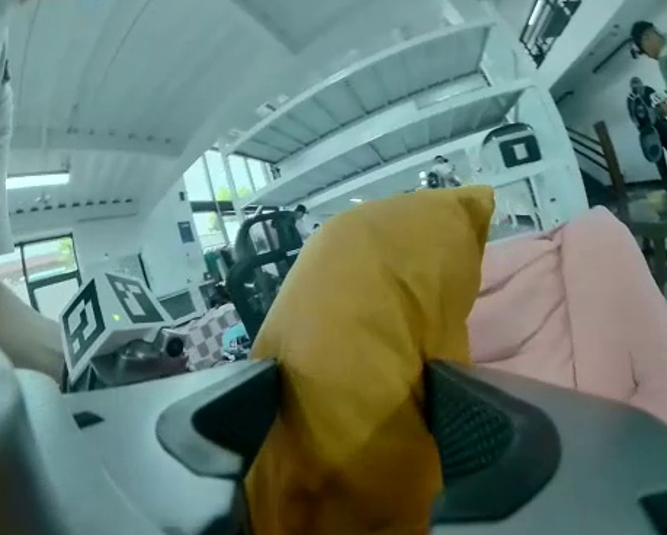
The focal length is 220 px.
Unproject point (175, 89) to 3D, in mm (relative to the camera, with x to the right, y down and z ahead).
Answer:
(-1607, -1706, 1534)

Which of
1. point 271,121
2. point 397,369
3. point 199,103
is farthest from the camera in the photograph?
point 199,103

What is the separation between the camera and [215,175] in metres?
4.94

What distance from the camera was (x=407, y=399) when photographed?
8.2 centimetres

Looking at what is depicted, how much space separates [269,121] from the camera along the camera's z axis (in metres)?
1.22

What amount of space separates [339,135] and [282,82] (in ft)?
2.87

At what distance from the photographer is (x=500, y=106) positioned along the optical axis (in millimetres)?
863

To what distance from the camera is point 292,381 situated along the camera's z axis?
8.9 centimetres

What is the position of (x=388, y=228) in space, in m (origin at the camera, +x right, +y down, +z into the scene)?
(0.026, -0.018, 0.100)

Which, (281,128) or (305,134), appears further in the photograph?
(305,134)

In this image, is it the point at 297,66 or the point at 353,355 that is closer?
the point at 353,355

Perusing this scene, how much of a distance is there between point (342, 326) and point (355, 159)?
4.589 ft

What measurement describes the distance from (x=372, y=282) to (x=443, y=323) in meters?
0.04

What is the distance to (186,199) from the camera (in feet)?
13.83

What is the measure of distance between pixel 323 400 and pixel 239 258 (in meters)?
0.76

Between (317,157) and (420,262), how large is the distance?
4.041ft

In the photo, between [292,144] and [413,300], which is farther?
[292,144]

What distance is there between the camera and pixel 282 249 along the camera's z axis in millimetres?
812

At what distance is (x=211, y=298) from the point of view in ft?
13.64

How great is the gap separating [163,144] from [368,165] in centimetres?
265.0

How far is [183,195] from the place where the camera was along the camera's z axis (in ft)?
13.63

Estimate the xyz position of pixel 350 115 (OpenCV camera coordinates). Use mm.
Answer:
(120, -1171, 1472)

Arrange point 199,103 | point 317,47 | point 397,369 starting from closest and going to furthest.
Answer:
point 397,369
point 317,47
point 199,103
